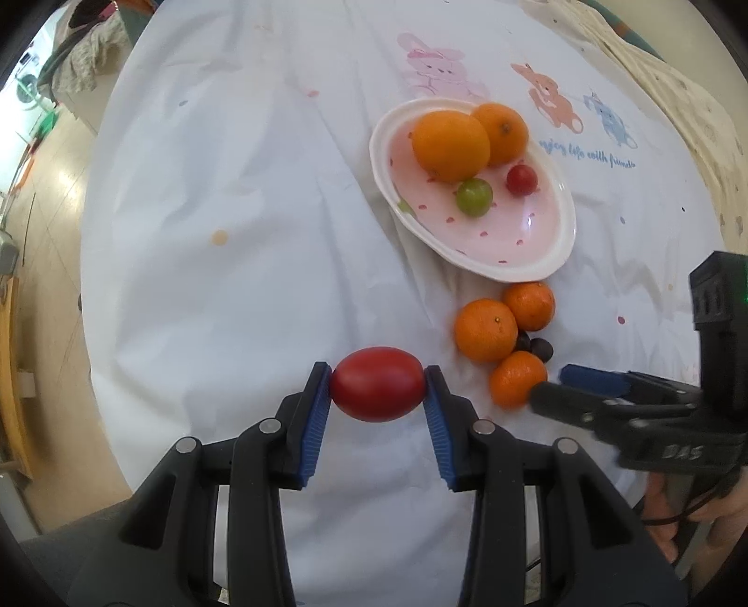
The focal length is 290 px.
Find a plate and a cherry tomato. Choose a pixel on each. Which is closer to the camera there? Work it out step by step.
Plate: at (523, 239), depth ≈ 22.7 cm
Cherry tomato: at (375, 384), depth ≈ 10.4 cm
Compare the depths: 10.4 < 22.7
Answer: cherry tomato
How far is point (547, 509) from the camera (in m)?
0.051
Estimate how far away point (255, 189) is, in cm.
17.5
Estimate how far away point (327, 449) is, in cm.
15.4
